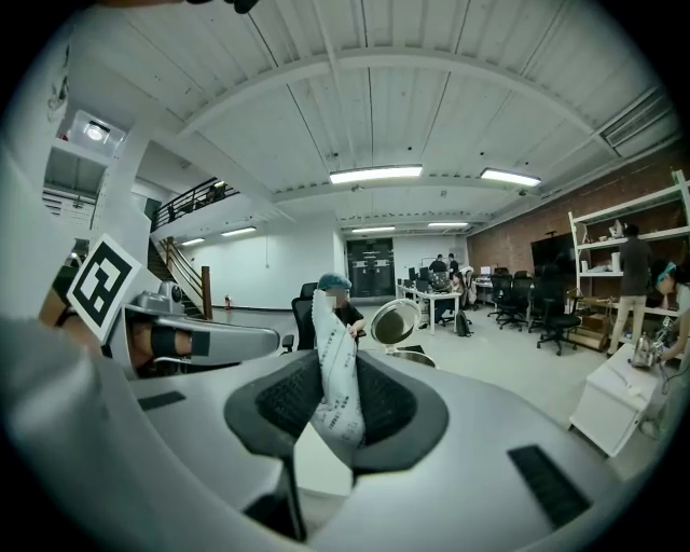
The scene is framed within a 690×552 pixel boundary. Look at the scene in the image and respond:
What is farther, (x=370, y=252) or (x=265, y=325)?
(x=370, y=252)

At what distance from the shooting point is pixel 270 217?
13.236 feet

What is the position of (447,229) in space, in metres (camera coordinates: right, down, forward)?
(3.270, -1.363, 4.459)

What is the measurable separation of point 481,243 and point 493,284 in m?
1.926

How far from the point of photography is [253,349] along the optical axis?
11.9 cm

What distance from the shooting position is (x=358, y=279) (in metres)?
4.971

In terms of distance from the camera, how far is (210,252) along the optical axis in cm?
450.5

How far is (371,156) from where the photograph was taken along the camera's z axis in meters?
2.042

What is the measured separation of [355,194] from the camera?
319.0cm

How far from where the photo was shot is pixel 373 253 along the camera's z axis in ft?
16.139

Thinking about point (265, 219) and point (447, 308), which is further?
point (265, 219)

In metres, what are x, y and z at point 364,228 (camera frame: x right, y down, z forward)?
(0.616, -1.249, 4.407)

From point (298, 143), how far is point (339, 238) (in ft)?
9.580

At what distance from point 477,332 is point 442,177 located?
2.916m

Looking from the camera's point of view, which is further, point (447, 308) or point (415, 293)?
point (415, 293)

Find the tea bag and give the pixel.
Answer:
(336, 387)

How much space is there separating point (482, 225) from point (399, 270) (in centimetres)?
298.3

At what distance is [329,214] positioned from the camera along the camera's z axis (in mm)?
4033
